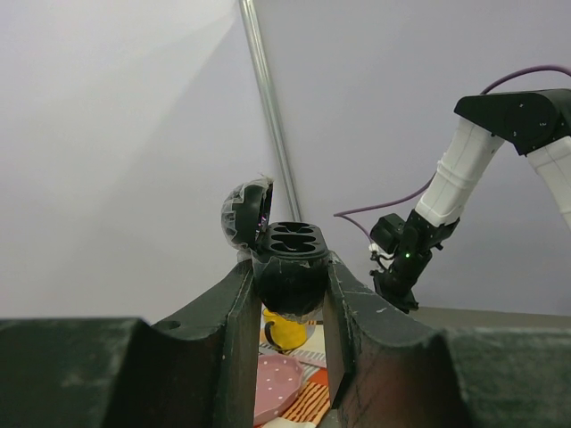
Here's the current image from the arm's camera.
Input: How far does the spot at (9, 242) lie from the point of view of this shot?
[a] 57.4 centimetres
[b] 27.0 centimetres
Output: a
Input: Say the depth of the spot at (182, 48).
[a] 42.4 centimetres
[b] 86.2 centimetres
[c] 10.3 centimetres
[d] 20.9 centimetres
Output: b
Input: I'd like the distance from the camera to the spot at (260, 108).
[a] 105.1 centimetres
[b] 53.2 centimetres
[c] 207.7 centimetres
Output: a
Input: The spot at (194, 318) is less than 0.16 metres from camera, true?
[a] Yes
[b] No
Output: a
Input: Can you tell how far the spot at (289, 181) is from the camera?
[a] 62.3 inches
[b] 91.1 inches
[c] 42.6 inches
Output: c
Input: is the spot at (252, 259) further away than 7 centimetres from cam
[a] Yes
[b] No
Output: a
